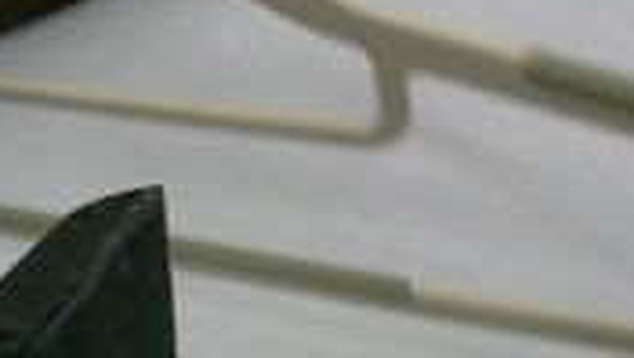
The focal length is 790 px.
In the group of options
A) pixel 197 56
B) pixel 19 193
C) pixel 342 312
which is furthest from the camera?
pixel 197 56

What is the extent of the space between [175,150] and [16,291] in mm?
251

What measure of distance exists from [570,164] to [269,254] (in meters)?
0.118

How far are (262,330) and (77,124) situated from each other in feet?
0.461

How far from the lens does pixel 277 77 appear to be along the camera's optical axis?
1.150 ft

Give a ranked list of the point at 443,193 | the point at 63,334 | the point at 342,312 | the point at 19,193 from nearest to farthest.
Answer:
the point at 63,334
the point at 342,312
the point at 443,193
the point at 19,193

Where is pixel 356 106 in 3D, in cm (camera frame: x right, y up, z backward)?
(1.7, 3.0, -32.9)

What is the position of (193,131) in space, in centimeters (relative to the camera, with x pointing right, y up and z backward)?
(-5.0, 2.0, -33.1)

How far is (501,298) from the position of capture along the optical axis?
25.4 cm

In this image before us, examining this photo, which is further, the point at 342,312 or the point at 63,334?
the point at 342,312

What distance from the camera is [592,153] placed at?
0.294 meters

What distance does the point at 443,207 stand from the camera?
285 millimetres

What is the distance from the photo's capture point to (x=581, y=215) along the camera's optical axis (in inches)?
10.80

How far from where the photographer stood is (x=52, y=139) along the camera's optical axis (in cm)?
33.9

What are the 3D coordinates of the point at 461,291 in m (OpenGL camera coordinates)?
(0.048, -0.037, -0.258)

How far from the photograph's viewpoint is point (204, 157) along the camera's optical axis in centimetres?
31.9

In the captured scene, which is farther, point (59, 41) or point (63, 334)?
point (59, 41)

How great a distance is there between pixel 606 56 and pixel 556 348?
0.503 ft

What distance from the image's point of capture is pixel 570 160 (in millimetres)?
294

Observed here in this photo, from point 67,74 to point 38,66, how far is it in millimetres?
17

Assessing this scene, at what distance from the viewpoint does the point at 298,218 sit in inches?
11.41

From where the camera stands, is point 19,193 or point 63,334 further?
point 19,193

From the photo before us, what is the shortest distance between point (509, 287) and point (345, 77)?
0.424 ft
